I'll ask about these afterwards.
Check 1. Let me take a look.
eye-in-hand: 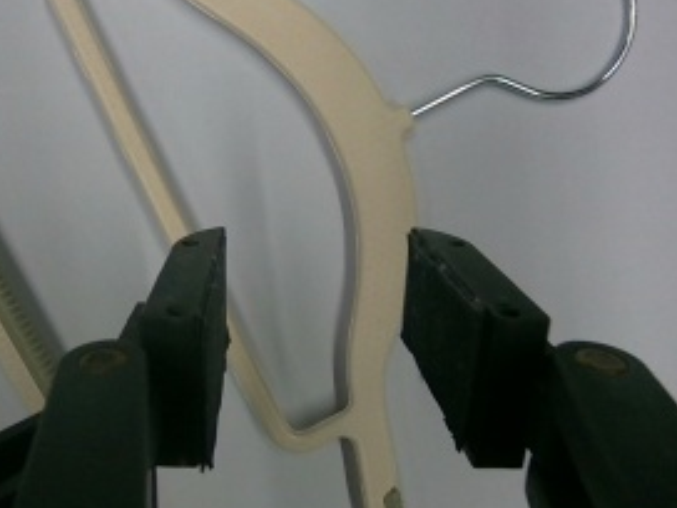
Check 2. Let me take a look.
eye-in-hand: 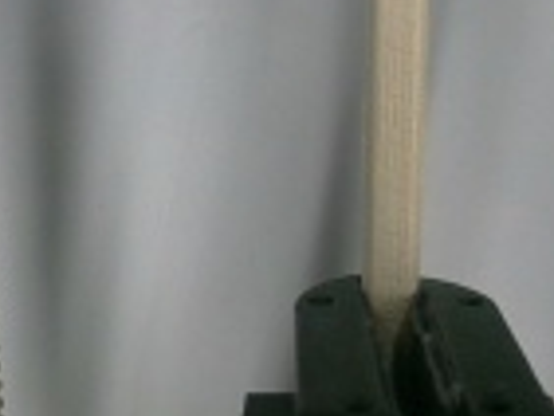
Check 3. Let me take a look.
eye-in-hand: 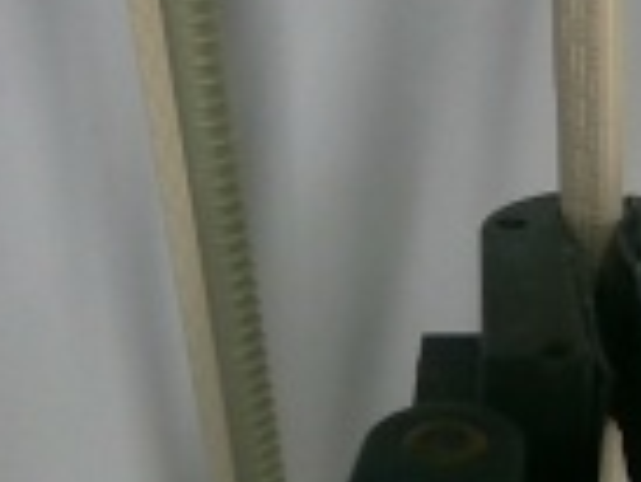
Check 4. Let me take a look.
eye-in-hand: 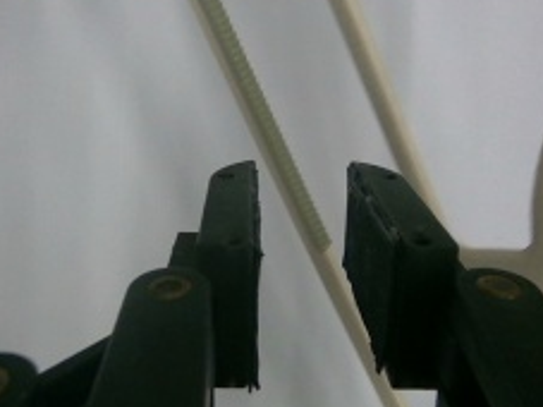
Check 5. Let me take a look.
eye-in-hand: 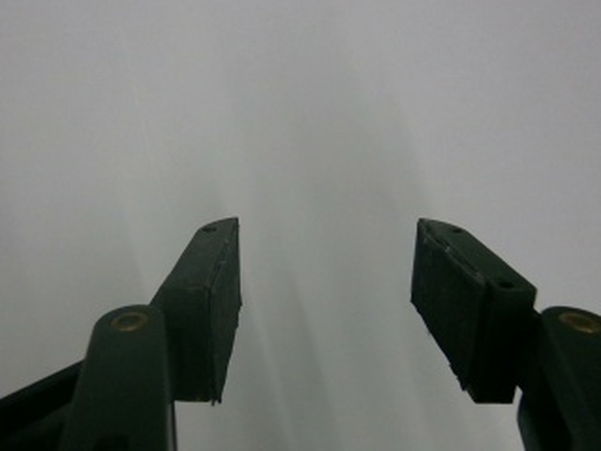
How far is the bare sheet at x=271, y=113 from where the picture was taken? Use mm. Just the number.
187
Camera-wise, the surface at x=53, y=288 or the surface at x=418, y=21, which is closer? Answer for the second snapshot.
surface at x=418, y=21
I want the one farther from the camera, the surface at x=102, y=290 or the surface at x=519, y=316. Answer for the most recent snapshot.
surface at x=102, y=290
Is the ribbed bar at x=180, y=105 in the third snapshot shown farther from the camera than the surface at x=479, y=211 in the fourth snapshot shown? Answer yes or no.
No
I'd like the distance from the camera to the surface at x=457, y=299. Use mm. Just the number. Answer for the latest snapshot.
79
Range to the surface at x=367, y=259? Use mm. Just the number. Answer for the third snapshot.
165
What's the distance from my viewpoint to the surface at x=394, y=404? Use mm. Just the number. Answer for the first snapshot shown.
170
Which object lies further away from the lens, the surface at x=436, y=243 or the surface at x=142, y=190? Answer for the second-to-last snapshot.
surface at x=142, y=190
